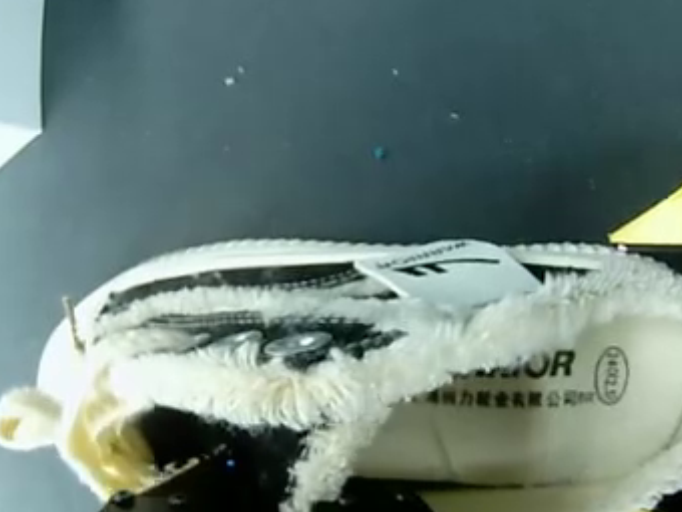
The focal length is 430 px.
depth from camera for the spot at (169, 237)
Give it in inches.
7.1

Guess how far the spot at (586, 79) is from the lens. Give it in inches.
5.2

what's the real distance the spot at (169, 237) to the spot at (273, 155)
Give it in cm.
6.1

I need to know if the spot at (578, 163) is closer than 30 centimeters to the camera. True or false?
true

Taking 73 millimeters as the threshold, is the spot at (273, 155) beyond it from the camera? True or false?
true

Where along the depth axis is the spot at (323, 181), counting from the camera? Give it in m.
0.160

